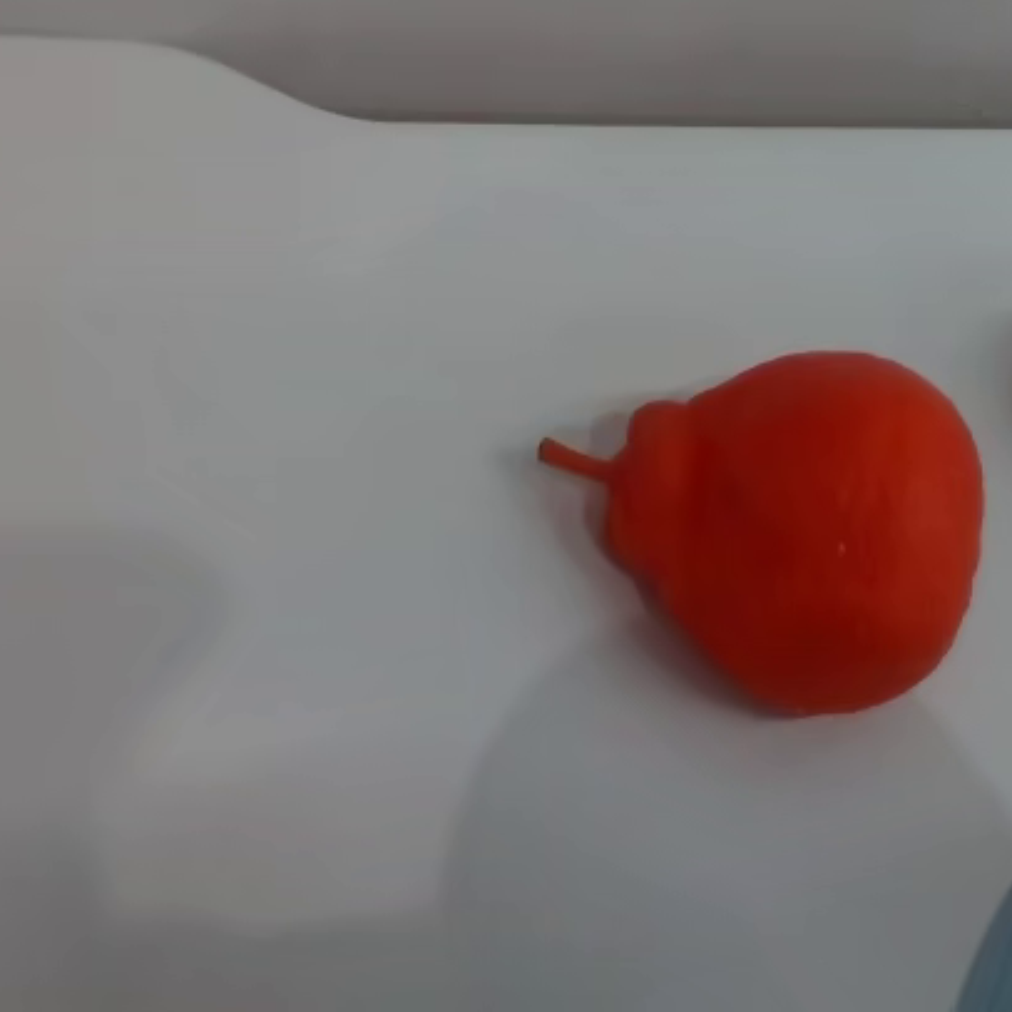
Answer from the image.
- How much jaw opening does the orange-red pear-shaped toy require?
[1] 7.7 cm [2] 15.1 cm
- 1
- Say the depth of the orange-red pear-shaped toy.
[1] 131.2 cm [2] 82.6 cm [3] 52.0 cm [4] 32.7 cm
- 4
